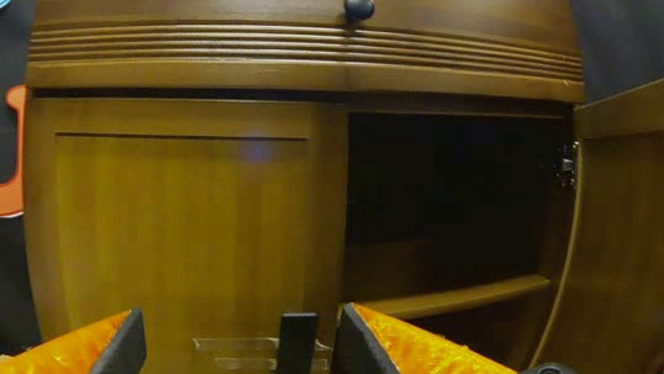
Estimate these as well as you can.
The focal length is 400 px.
How far back from the lens is the point at (358, 5)? Reply in plain English. About 28.4 centimeters from the camera.
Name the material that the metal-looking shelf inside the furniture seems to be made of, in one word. Wood
What depth does the camera see the shelf at (454, 298) at? Reply in plain English. Its depth is about 35.5 centimeters.
depth of the wooden shoe cabinet at (306, 24)
Reply in plain English. Around 28.7 centimeters.
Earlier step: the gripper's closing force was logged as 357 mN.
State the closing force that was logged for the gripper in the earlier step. The logged closing force was 357 mN.
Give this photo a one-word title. Cabinet
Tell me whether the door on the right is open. Yes, it's open.
